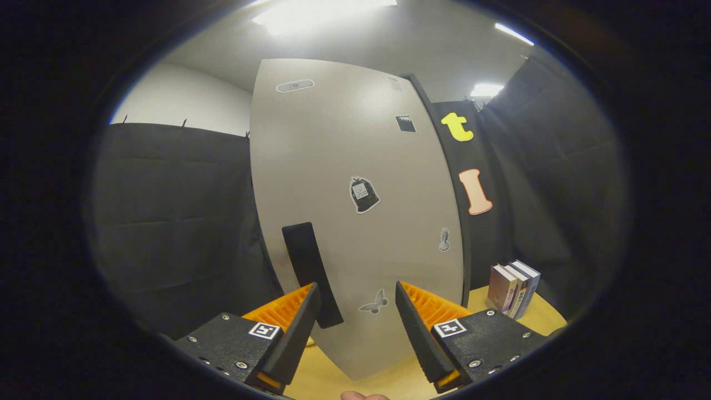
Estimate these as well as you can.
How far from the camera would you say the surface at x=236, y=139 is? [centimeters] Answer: About 103.6 centimeters.
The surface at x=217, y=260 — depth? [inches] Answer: Around 27.7 inches.
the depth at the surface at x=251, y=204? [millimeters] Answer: Around 1032 millimeters.
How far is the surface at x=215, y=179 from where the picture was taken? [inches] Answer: Looks like 32.8 inches.
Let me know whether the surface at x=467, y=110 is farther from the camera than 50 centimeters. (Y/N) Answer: Y
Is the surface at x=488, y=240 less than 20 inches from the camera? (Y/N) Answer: N
